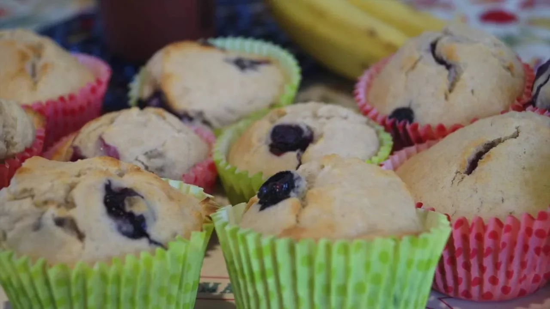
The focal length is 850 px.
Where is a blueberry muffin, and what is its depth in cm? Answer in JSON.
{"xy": [334, 202], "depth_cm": 24.4}
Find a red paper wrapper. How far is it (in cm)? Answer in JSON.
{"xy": [416, 128], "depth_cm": 33.1}
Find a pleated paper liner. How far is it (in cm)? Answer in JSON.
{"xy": [330, 268], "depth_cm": 23.5}
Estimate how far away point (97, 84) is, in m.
0.371
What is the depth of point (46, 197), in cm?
25.1
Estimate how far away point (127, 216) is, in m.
0.251
